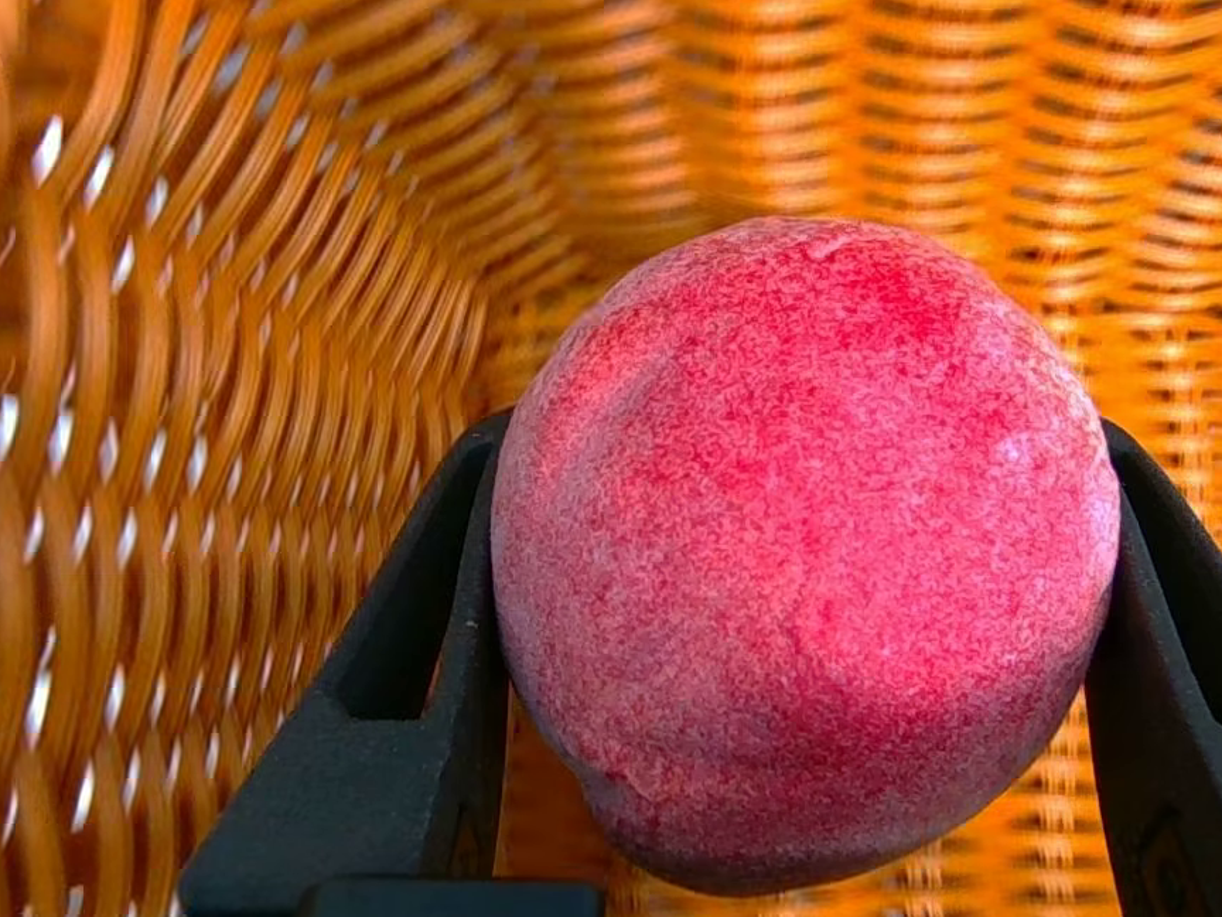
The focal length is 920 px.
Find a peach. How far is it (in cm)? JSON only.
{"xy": [811, 503], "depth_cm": 8.6}
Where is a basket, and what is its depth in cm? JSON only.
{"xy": [258, 198], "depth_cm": 11.1}
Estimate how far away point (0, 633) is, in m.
0.08
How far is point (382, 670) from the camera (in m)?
0.10
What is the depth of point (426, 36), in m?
0.11
